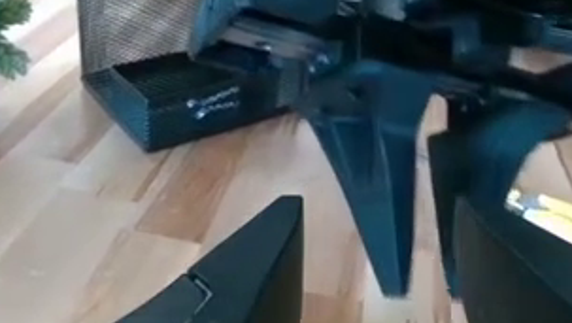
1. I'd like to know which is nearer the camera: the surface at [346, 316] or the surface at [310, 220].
the surface at [346, 316]
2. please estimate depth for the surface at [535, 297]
0.074 metres
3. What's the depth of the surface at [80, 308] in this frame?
0.288 metres
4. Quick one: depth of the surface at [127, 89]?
0.390 metres
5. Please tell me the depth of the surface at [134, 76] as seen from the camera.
0.427 metres
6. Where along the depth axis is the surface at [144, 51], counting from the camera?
0.428 metres
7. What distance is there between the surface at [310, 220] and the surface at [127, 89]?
0.142 metres
